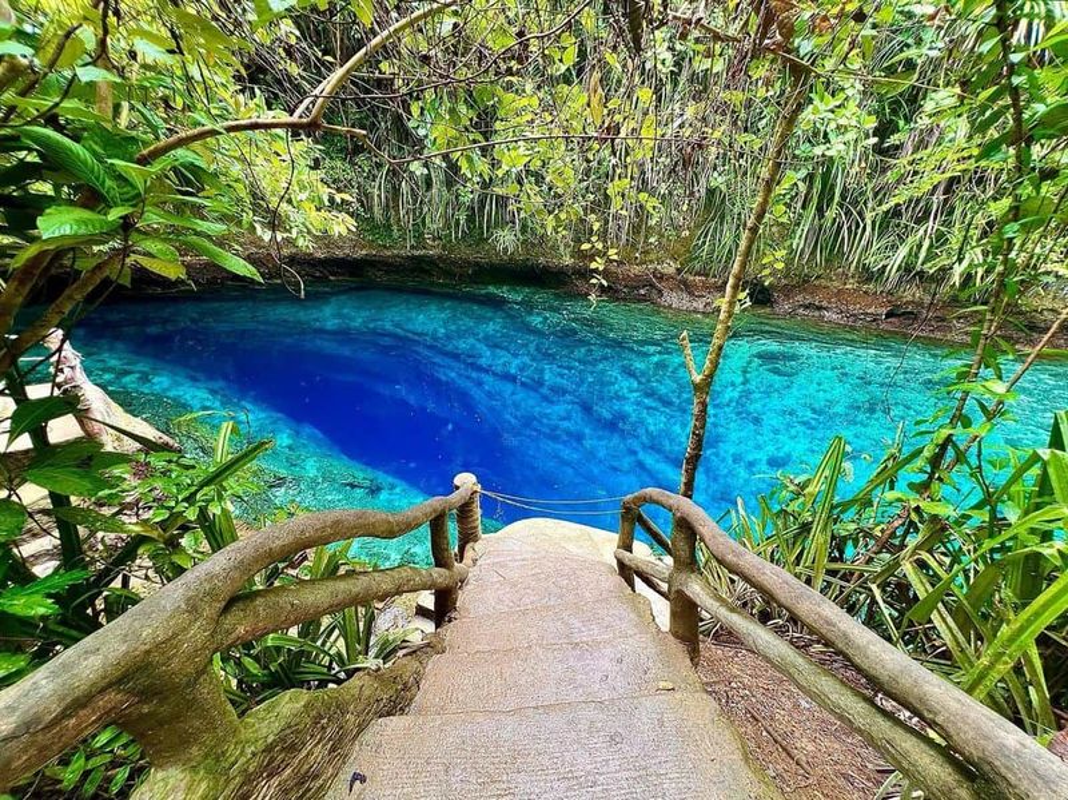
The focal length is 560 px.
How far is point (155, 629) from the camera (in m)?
1.192
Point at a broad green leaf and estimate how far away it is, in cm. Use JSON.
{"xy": [72, 160], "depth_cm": 119.6}
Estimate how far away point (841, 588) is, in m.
3.047
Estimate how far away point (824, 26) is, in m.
2.455
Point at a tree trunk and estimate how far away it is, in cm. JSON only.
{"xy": [734, 281], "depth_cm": 339.8}
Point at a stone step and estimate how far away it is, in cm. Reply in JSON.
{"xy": [556, 676], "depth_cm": 217.7}
